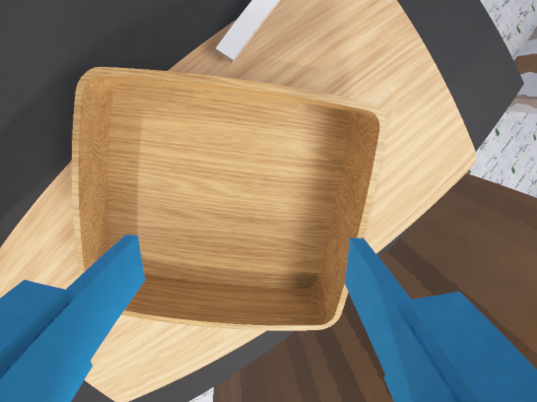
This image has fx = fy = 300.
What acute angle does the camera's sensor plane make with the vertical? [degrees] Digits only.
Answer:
71
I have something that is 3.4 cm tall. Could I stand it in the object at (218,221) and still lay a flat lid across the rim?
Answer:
yes
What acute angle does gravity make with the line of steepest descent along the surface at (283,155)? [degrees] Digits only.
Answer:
90
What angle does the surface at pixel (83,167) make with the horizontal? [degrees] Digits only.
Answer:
89
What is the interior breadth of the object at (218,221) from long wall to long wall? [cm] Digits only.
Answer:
20.4
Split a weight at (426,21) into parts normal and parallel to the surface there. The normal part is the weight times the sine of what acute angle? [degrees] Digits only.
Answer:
90
